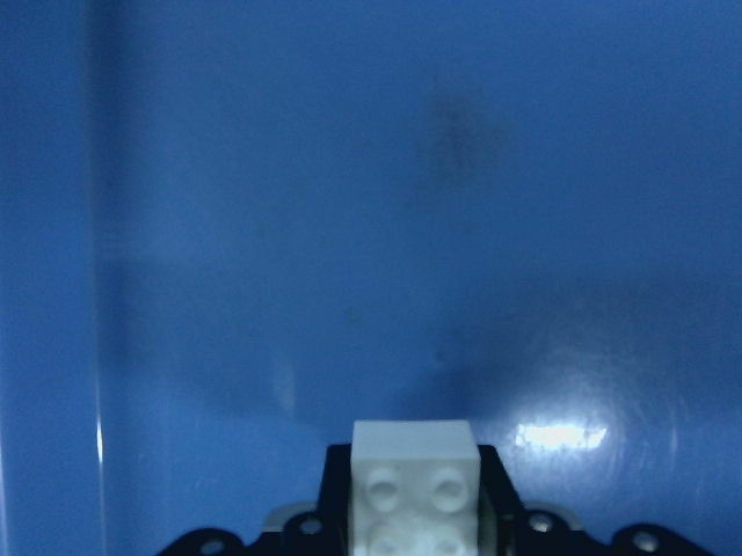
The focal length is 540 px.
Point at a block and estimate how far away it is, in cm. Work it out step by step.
Position in the image: (413, 468)
Endpoints: (351, 488), (478, 488)
Size in the image = 478 - 351 = 127 px
Actual size ~ 3.1 cm
Depth = focal length * actual size / size in the image = 540 * 3.1 / 127 = 13.2 cm
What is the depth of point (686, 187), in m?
0.156
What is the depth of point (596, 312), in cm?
16.0
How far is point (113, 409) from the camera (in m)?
0.165
